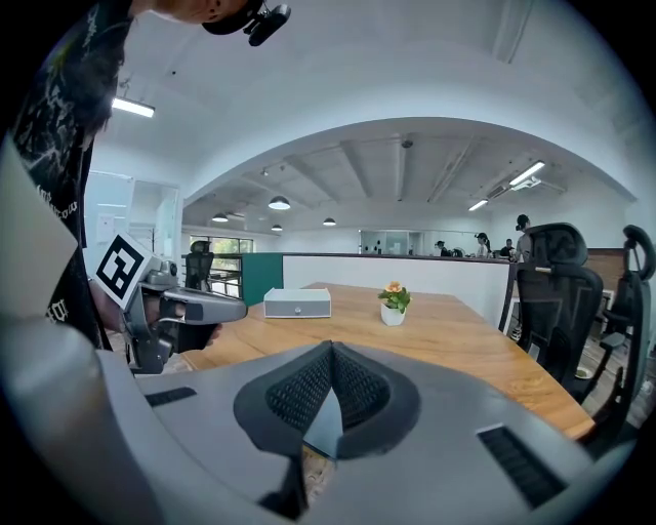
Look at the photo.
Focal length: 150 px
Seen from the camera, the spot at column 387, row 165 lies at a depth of 378 cm.
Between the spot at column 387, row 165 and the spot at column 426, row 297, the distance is 433 cm.
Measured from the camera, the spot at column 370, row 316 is 60 cm away.
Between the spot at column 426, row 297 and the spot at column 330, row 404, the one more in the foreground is the spot at column 330, row 404.
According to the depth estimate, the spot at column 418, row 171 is 380 cm from the camera.
